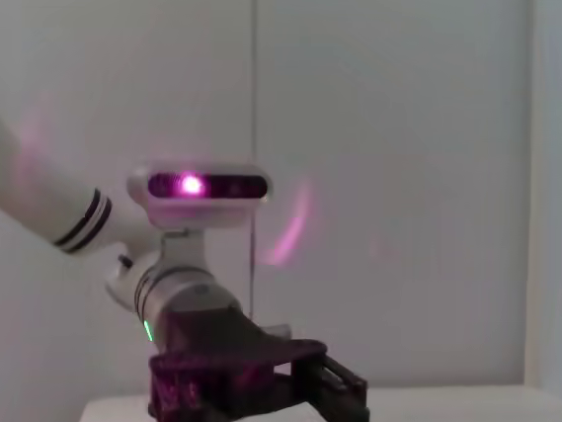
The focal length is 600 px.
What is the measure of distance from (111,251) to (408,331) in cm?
37.4

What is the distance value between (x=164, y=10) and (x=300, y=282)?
35.1 centimetres

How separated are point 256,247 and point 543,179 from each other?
0.372 m

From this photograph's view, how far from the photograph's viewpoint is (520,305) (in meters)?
0.783

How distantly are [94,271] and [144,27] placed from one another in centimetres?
27.8

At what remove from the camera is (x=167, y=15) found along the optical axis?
2.215 feet

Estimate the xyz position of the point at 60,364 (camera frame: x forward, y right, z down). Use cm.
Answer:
(66.8, -24.3, 16.9)

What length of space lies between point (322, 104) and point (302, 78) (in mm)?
39

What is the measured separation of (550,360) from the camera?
2.451 ft

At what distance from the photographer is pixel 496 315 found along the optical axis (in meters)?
0.777

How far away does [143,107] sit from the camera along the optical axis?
674 mm

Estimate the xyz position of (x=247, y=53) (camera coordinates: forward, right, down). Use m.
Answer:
(0.696, -0.039, -0.183)

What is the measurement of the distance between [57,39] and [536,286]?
25.40 inches

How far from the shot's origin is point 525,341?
0.787 m

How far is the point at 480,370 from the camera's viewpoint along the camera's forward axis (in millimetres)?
776

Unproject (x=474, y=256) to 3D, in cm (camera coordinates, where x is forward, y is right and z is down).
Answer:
(76.7, 24.7, 5.8)

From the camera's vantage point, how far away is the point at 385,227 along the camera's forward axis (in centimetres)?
74.1

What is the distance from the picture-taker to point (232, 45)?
69.2 cm
